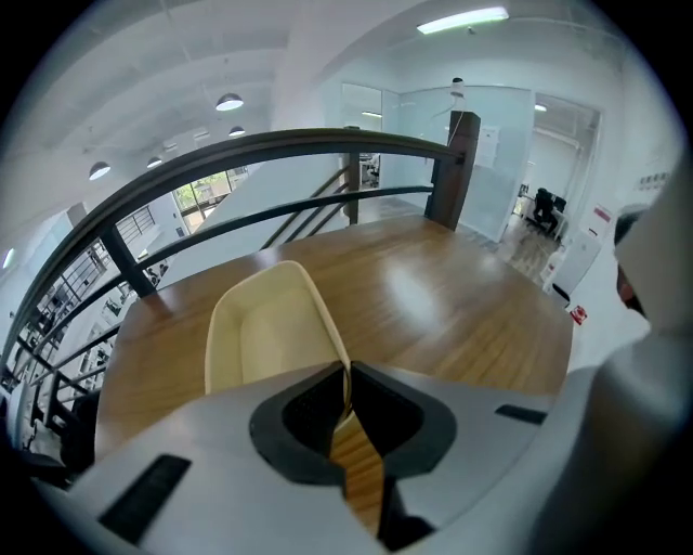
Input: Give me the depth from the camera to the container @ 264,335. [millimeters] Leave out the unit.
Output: 166
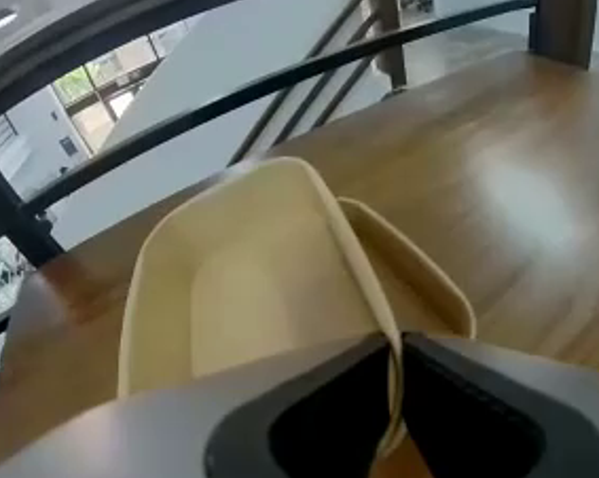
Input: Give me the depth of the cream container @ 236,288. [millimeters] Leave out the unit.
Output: 191
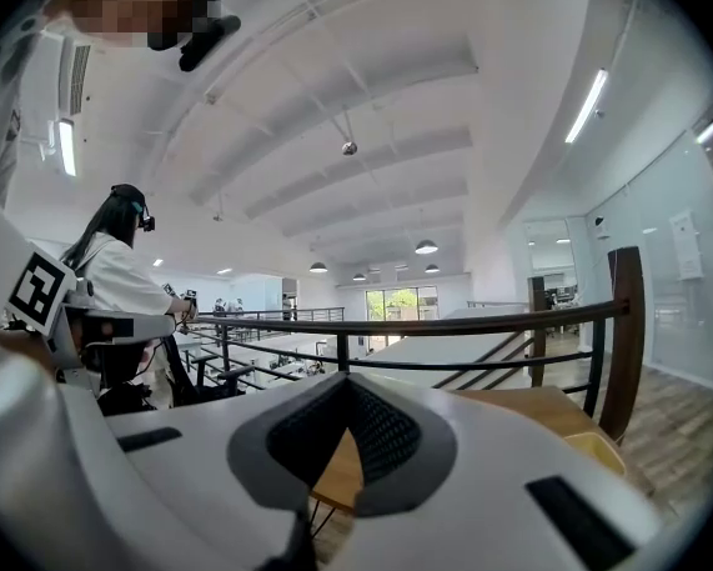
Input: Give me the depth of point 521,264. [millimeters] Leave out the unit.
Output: 2766
